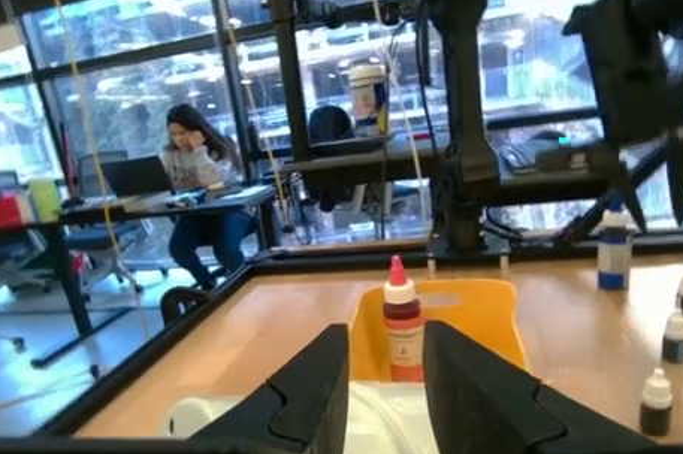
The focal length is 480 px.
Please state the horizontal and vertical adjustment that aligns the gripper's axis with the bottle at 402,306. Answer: 5.0 cm to the right / 13.1 cm down
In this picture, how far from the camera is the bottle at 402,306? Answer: roughly 44.6 cm
